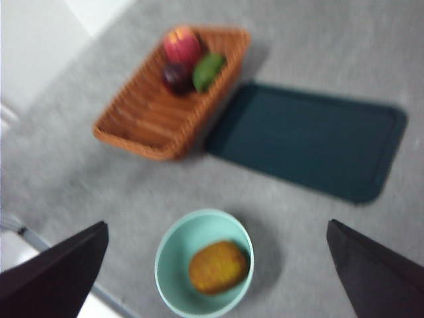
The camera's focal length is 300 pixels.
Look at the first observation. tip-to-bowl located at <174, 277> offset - left 5.5cm, down 20.3cm, forward 19.1cm
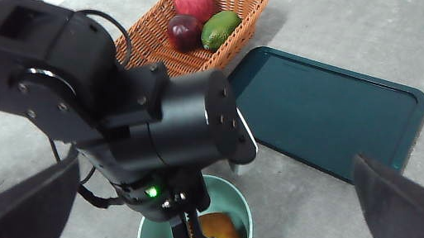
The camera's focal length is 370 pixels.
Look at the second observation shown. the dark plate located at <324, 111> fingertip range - 40.8cm
